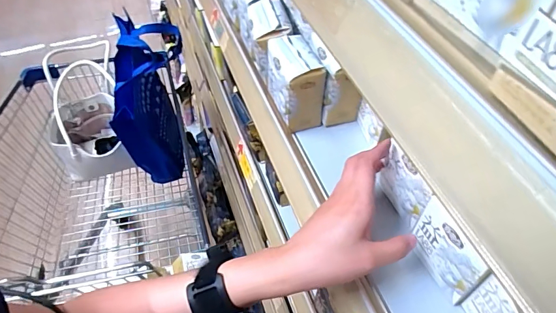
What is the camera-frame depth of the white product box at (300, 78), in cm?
47.9
